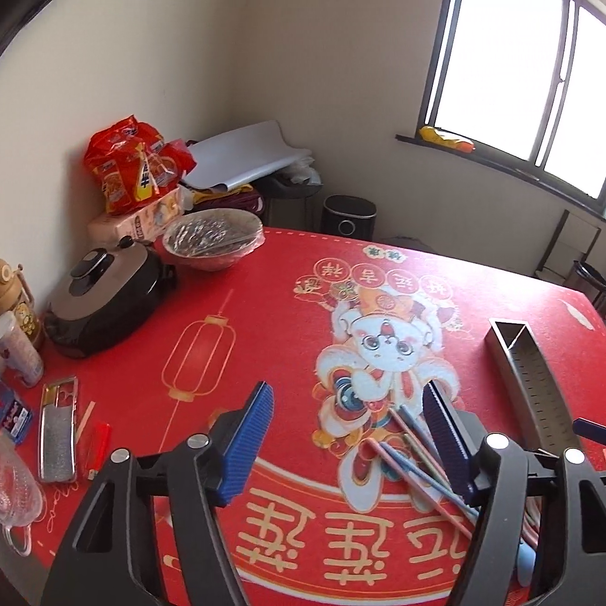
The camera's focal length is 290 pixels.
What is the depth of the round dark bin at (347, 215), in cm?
120.4
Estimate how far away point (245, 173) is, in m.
0.779
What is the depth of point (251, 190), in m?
0.797
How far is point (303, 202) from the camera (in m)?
1.244
